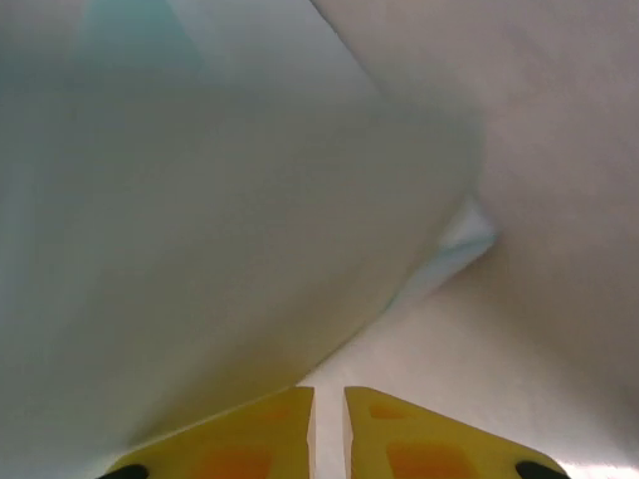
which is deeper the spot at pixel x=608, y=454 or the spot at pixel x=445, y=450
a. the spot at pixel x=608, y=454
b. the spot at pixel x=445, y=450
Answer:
a
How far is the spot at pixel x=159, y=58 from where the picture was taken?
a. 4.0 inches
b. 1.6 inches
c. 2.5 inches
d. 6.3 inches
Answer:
d
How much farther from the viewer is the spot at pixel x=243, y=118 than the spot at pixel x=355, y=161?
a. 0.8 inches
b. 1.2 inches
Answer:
a
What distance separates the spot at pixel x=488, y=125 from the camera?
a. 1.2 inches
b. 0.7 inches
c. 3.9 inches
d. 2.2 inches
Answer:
c
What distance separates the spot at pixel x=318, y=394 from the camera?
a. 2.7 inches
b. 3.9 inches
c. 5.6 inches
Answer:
c
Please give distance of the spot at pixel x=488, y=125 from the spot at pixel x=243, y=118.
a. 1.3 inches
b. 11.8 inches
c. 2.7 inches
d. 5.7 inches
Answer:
c
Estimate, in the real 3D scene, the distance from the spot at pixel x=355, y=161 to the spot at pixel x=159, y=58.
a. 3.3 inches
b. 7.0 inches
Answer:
a
